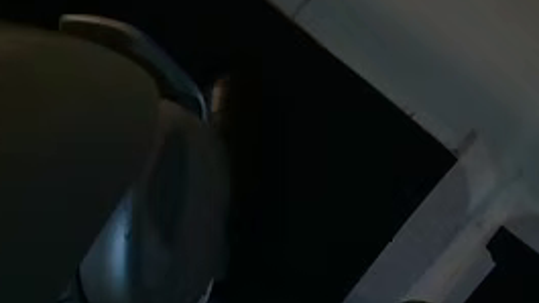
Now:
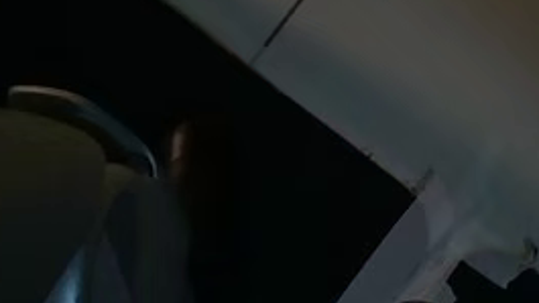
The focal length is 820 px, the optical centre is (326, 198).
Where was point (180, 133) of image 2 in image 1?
[219, 86]
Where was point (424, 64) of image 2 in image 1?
[471, 22]
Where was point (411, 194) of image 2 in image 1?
[453, 156]
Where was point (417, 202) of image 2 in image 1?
[459, 164]
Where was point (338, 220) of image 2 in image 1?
[376, 181]
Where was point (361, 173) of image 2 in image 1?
[401, 133]
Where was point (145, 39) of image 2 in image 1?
out of view
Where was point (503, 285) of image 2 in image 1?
out of view
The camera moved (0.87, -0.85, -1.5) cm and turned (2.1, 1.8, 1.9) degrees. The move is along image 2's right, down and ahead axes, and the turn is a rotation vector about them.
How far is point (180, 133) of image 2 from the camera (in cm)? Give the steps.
Same point in image 1: (219, 86)
Lens distortion: small
Corrected for the turn = (219, 86) rotated by (-2.1, -1.8, -1.9) degrees = (190, 120)
Disparity in y = 120 - 133 = -13 px
Pixels from centre = 120 - 198 = -78 px
Depth = (focal length * move down - pixels from centre * move ahead) / disparity = (820 * (-0.85) - (-78) * (-1.5)) / (-13) = (-697 - 117) / (-13) = -814 / (-13) = 62.6 cm
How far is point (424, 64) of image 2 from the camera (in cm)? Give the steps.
Same point in image 1: (471, 22)
Lens distortion: small
Corrected for the turn = (471, 22) rotated by (-2.1, -1.8, -1.9) degrees = (438, 50)
Disparity in x = 438 - 424 = 14 px
Pixels from centre = 438 - 326 = 112 px
Depth = (focal length * move right - pixels from centre * move ahead) / disparity = (820 * 0.87 - 112 * (-1.5)) / 14 = (713.4 - (-168)) / 14 = 881.4 / 14 = 63.0 cm
